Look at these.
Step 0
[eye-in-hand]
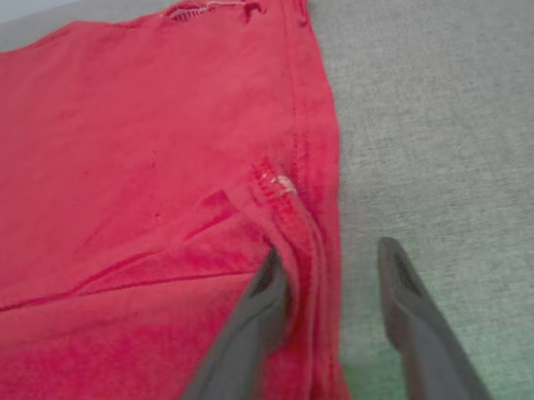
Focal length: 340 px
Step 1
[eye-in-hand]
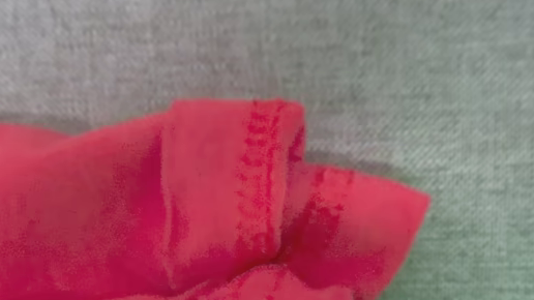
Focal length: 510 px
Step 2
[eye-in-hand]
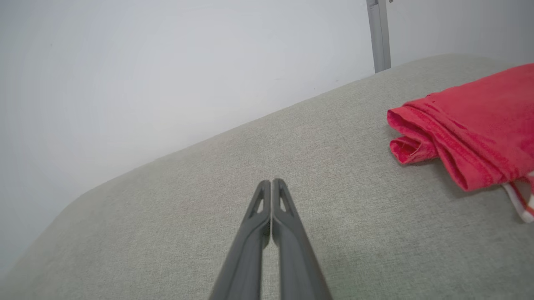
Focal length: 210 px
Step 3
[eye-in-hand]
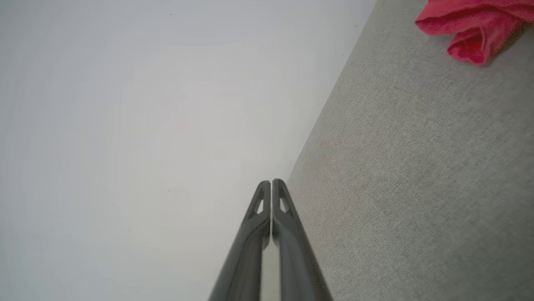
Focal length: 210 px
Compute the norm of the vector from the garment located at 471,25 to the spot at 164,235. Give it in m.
The actual distance between the garment located at 471,25 and the spot at 164,235 is close to 0.654 m.
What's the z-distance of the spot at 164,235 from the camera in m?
By my estimate, the spot at 164,235 is 0.541 m from the camera.
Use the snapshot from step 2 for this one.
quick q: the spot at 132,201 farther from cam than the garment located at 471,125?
Yes
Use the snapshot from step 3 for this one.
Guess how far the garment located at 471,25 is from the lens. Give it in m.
The garment located at 471,25 has a depth from the camera of 0.130 m.
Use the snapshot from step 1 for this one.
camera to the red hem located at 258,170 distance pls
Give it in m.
Seen from the camera, the red hem located at 258,170 lies at a depth of 0.081 m.
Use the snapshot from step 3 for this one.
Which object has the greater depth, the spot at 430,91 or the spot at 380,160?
Of the spot at 430,91 and the spot at 380,160, the one sitting further away is the spot at 380,160.
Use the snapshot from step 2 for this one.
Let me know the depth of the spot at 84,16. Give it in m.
The z-distance from the camera to the spot at 84,16 is 0.489 m.
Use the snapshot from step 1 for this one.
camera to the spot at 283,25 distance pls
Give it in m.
From the lens, the spot at 283,25 is about 0.096 m away.
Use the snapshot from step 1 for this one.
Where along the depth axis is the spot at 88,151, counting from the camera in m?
The spot at 88,151 lies at roughly 0.086 m from the camera.
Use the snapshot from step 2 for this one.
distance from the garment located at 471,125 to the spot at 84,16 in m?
Measured in 3D, the distance from the garment located at 471,125 to the spot at 84,16 is 0.764 m.
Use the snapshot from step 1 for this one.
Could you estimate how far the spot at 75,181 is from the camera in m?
Along the camera's viewing axis, the spot at 75,181 is 0.086 m out.
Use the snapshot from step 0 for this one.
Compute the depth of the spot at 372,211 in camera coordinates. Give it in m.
The range from the camera to the spot at 372,211 is 0.127 m.
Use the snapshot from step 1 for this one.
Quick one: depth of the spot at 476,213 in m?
The distance between the lens and the spot at 476,213 is 0.090 m.
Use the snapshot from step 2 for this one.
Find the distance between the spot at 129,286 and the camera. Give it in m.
The camera is separated from the spot at 129,286 by 0.240 m.
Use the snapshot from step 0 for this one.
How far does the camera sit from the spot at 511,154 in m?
Looking through the camera, the spot at 511,154 is about 0.120 m away.
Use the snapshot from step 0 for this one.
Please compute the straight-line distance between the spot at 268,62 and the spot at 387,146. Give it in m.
In the real scene, the spot at 268,62 and the spot at 387,146 are separated by 0.081 m, point to point.
